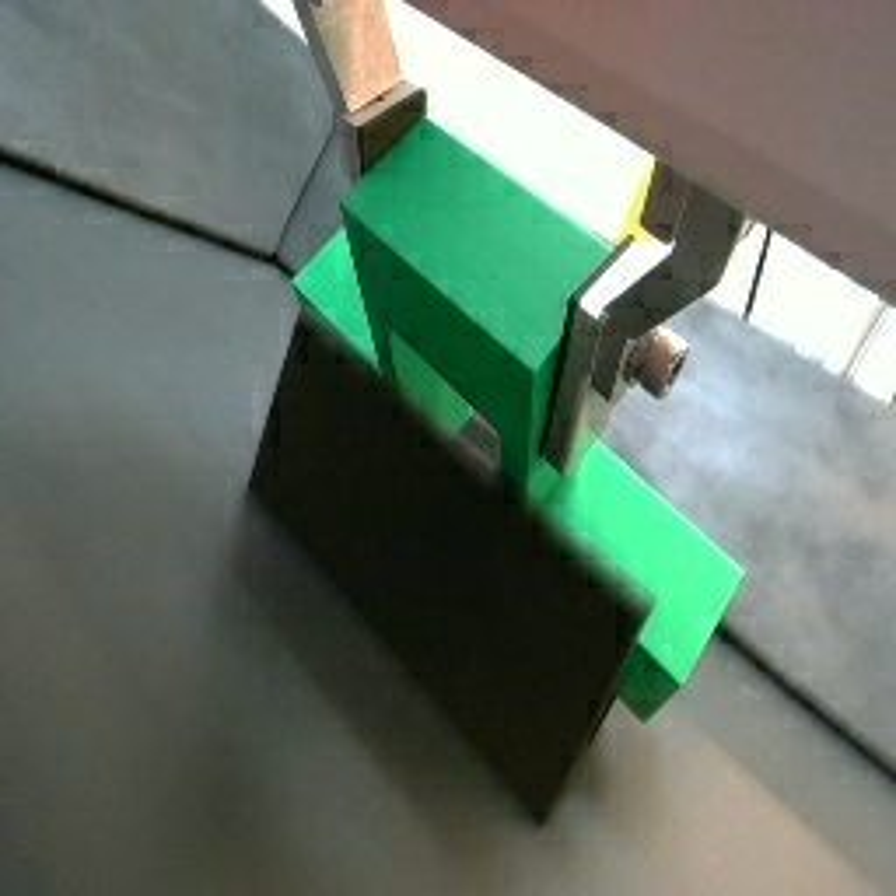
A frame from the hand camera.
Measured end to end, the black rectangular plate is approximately 11.8 centimetres.
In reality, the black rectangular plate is 4.8 centimetres wide.
